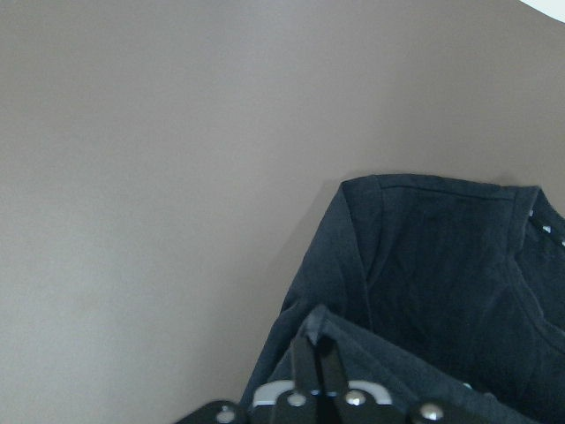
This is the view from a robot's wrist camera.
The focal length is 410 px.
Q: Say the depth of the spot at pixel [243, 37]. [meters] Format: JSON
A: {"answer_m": 0.360}
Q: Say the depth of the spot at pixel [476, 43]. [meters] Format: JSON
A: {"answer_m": 0.405}
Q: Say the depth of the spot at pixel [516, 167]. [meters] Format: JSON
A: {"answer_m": 0.371}
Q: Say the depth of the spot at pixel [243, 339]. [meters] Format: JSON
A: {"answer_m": 0.295}
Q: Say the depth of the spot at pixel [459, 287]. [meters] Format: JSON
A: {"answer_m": 0.338}
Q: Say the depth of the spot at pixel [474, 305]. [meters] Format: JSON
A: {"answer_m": 0.337}
